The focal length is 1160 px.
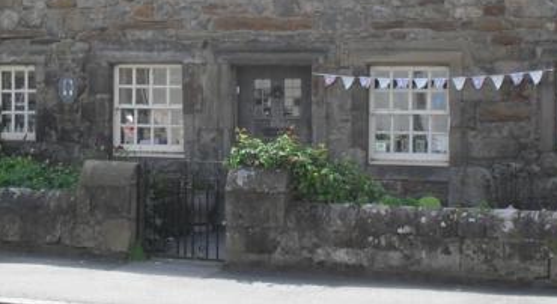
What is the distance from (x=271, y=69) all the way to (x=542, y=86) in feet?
12.4

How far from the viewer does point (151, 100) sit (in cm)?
1692

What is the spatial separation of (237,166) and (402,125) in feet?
13.1

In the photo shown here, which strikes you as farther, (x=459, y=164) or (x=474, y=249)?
(x=459, y=164)

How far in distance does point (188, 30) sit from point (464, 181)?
451cm

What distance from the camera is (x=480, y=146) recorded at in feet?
49.7

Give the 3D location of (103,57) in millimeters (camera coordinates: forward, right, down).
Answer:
(16828, -2543, -1365)

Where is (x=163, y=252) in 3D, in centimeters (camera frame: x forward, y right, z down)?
(1331, -131, 114)

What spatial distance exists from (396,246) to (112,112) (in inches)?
256

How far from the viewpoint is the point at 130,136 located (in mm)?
16980

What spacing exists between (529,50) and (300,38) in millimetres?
3093

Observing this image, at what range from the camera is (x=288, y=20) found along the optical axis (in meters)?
15.9

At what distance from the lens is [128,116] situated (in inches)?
669

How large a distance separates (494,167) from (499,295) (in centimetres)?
404

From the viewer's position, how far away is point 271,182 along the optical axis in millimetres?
12140

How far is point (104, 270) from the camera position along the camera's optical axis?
12419mm

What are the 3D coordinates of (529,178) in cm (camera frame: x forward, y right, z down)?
(1475, 318, 33)

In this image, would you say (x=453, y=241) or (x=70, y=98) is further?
(x=70, y=98)

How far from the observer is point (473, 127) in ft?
49.8

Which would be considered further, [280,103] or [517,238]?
[280,103]

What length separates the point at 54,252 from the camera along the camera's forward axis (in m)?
13.2
